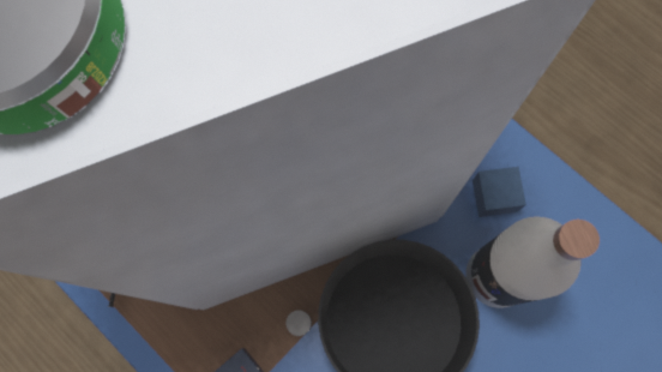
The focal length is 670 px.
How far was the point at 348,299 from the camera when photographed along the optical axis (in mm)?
813

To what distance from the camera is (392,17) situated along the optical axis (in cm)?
26.9

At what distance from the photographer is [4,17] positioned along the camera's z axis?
0.236m

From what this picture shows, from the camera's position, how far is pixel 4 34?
23.5 centimetres

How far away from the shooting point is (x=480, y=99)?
38.0 centimetres

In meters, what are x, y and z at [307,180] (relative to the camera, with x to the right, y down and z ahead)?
(-0.014, -0.003, 0.410)

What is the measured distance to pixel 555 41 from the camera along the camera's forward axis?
333mm

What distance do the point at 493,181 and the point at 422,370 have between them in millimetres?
235

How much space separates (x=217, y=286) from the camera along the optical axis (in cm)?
67.9

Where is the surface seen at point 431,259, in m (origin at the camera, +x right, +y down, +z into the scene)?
(0.114, 0.085, 0.778)

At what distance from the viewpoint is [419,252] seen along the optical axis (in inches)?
30.38

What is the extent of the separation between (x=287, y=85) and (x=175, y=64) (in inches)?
1.82

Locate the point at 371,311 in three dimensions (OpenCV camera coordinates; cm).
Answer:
(4.8, 15.0, 80.9)

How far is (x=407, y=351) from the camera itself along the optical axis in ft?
2.616
